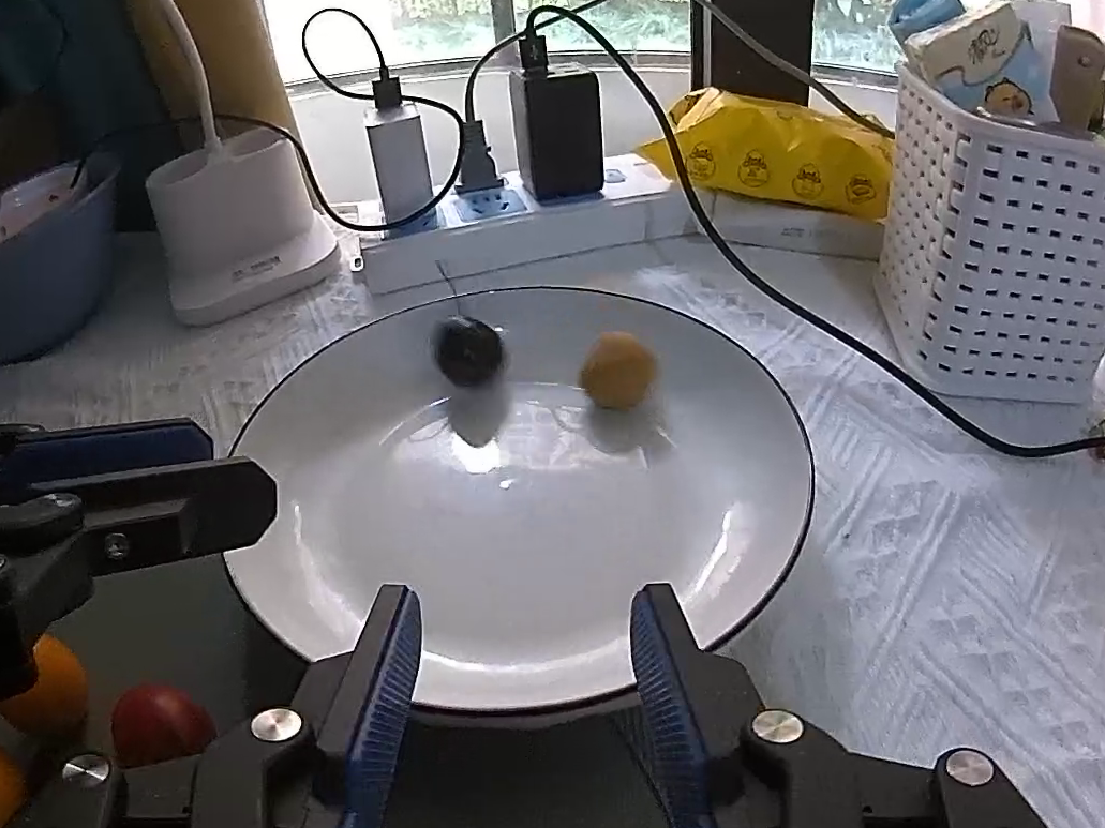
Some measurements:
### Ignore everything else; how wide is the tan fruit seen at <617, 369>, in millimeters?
Roughly 26 mm.

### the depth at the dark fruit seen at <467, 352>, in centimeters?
The dark fruit seen at <467, 352> sits about 23.6 cm away.

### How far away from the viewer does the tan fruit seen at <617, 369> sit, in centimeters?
Its depth is about 22.3 cm.

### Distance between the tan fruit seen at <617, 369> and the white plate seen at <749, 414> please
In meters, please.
I get 0.047 m.

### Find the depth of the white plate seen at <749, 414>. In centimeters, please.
Its depth is about 20.5 cm.

